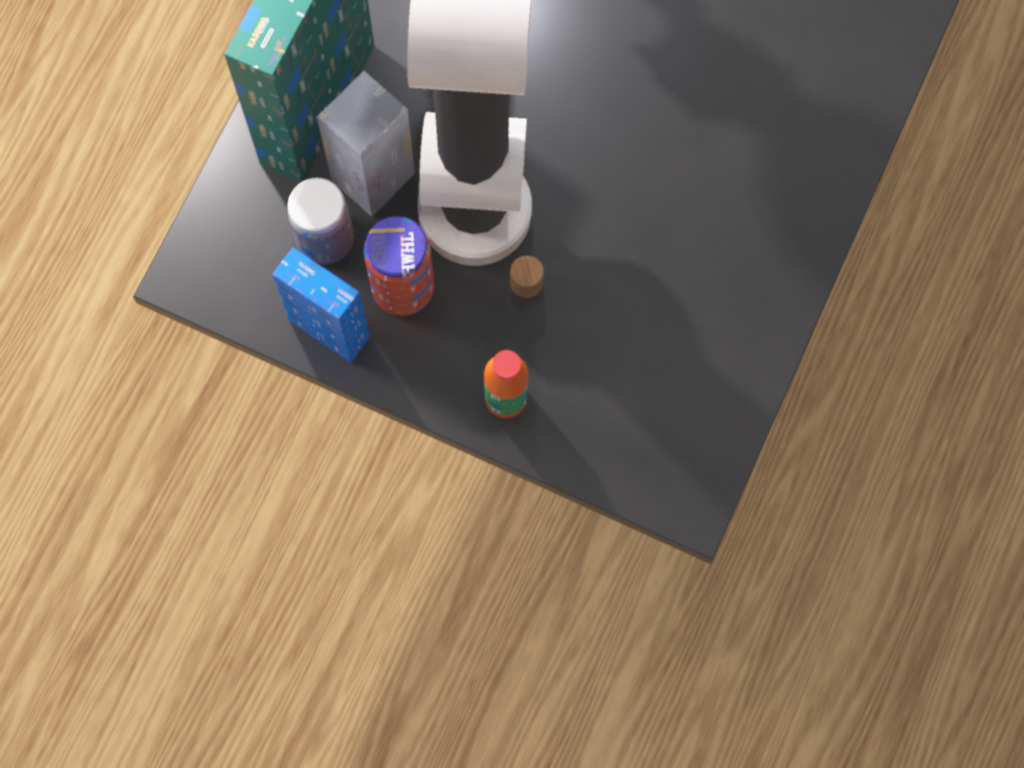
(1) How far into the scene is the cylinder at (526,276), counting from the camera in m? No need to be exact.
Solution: 2.2 m
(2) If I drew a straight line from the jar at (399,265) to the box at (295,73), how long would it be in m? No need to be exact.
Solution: 0.2 m
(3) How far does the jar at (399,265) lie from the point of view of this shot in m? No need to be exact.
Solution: 2.1 m
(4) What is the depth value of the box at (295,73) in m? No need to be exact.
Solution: 2.1 m
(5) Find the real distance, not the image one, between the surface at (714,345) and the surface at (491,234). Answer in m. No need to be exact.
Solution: 0.3 m
